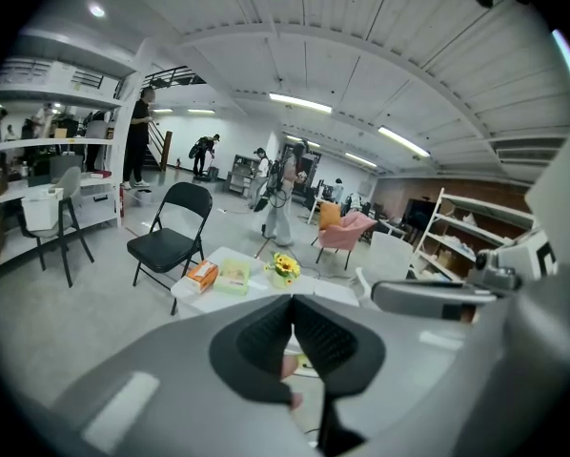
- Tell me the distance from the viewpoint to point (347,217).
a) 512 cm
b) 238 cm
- b
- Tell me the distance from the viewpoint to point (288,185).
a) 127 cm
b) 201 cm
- b
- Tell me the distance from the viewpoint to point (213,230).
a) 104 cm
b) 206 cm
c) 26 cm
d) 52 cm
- b
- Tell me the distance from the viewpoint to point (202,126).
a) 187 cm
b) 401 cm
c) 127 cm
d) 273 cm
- b
